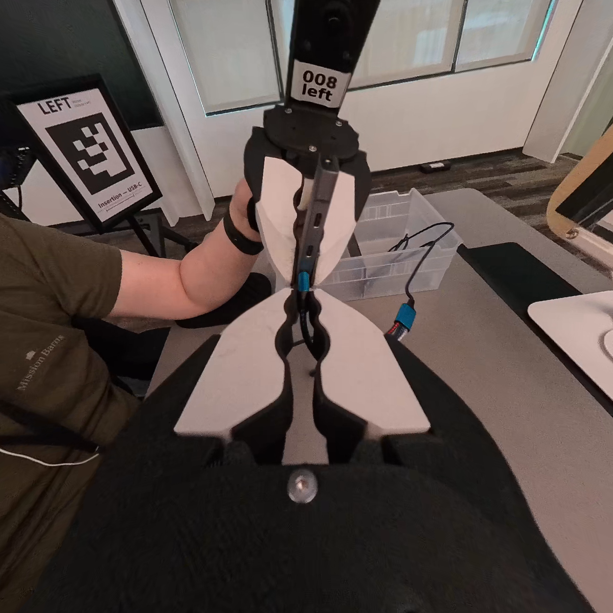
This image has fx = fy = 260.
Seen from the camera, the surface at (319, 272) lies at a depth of 152mm.
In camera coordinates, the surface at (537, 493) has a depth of 249mm.
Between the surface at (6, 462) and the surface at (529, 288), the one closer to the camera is the surface at (6, 462).
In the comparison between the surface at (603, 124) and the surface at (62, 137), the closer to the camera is the surface at (62, 137).
